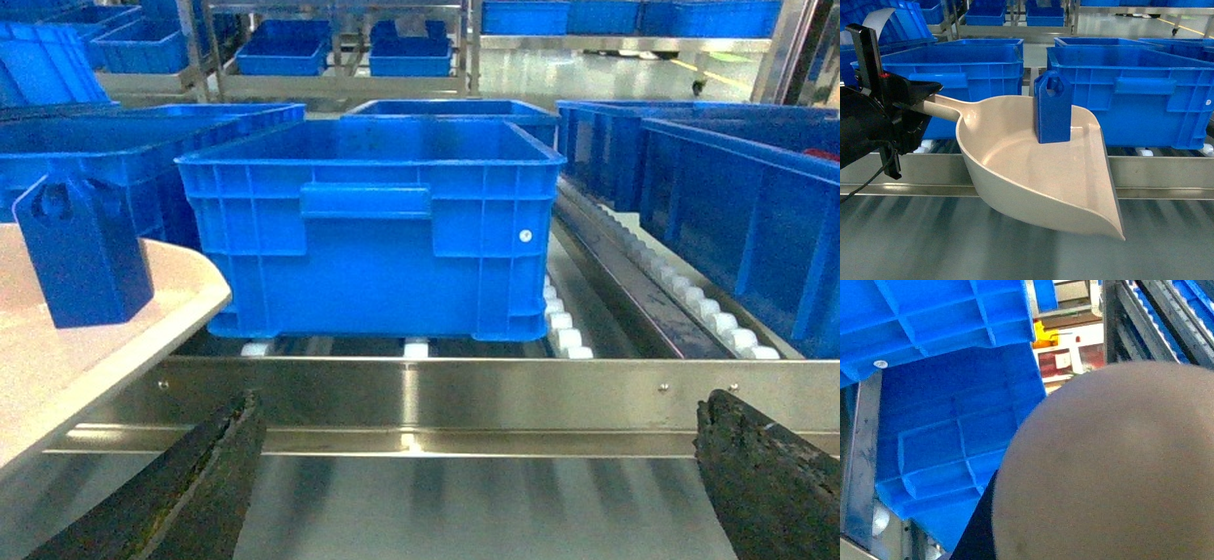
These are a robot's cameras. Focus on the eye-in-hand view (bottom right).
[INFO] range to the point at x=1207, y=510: 0.06 m
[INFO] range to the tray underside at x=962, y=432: 0.35 m
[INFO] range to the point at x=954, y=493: 0.38 m
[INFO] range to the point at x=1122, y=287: 0.98 m
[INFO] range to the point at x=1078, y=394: 0.07 m
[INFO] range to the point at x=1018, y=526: 0.07 m
